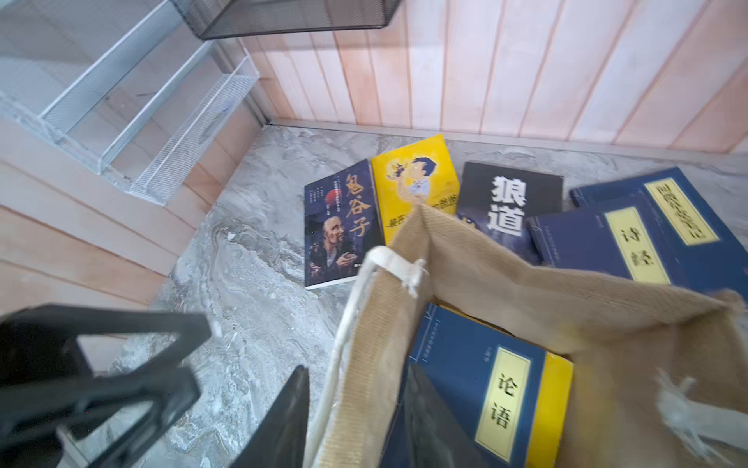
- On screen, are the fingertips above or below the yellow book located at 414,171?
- Below.
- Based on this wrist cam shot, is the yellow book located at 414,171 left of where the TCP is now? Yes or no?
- No.
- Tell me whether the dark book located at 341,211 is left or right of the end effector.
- Left.
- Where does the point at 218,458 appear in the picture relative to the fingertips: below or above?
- Below.
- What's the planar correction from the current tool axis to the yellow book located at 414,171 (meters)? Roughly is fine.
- Right by 0.10 meters, down by 0.04 meters.
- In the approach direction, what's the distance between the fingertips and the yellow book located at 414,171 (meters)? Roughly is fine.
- 0.43 meters.
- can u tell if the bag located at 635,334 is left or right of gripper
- Right.
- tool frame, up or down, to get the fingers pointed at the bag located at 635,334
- Down.
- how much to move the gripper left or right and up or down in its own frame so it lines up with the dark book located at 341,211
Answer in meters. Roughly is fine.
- Left by 0.04 meters, down by 0.10 meters.
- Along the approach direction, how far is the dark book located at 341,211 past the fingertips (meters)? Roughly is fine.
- 0.40 meters.
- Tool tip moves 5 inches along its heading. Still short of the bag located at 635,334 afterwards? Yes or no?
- No.
